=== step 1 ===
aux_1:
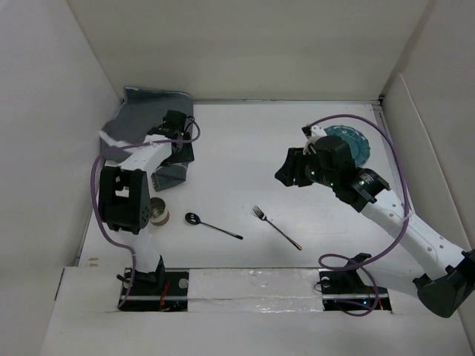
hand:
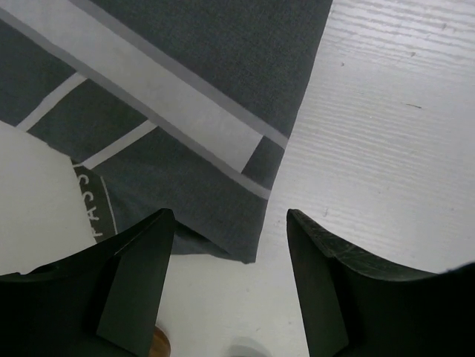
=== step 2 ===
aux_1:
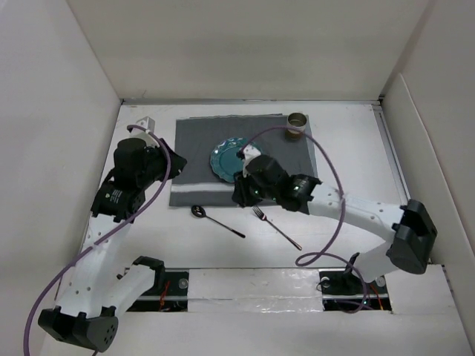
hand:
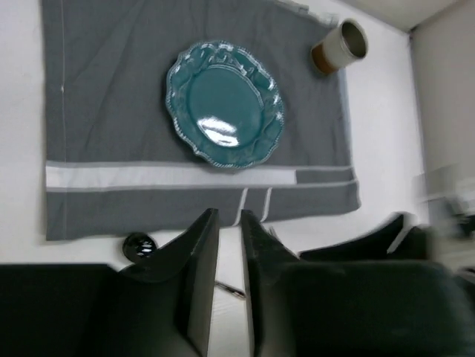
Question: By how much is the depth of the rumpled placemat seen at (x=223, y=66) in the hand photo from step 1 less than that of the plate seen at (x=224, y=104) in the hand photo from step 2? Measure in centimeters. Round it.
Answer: 29cm

